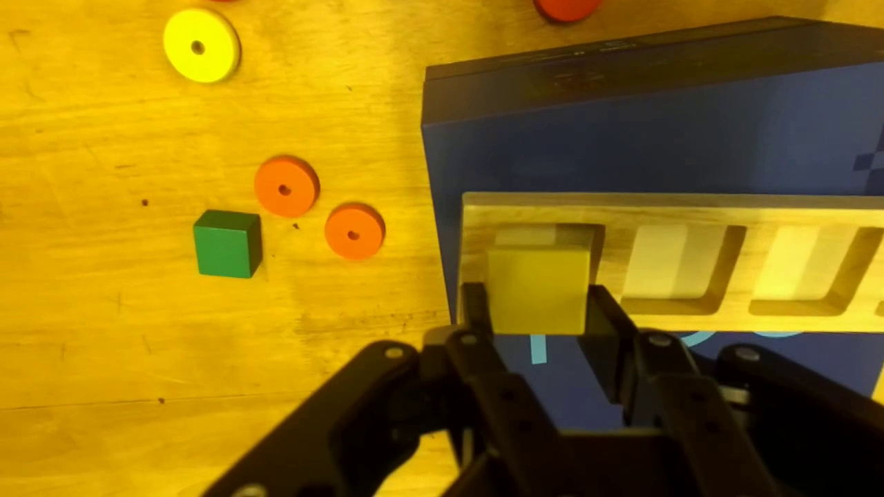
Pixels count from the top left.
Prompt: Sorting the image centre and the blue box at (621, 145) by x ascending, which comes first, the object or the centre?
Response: the centre

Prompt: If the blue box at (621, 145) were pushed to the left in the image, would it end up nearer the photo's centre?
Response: yes

